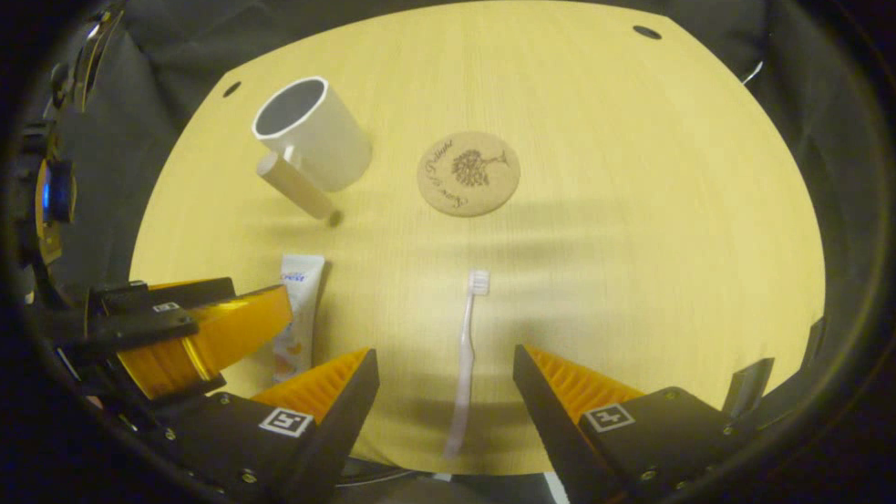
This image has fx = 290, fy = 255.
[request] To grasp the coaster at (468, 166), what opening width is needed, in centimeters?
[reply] I'd estimate 8.3 cm.
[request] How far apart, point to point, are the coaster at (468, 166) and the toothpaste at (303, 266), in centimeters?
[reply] They're about 16.0 cm apart.
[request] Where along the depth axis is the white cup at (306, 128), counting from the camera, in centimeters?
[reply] 17.2 cm or so.
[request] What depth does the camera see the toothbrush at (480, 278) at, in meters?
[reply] About 0.198 m.
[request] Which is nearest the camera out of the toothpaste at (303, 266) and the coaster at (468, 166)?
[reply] The toothpaste.
